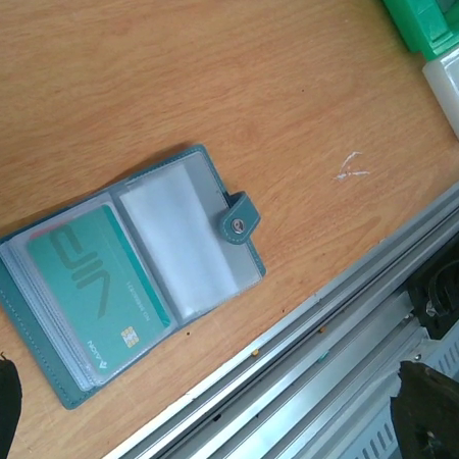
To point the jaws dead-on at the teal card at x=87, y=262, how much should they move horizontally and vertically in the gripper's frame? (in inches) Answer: Left 2.7 inches, then down 1.5 inches
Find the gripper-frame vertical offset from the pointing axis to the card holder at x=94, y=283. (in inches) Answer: Down 1.9 inches
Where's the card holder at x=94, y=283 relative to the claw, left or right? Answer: Left
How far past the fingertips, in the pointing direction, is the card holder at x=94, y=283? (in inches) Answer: About 4.8 inches
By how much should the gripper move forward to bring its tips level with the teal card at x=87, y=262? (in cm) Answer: About 12.7 centimetres
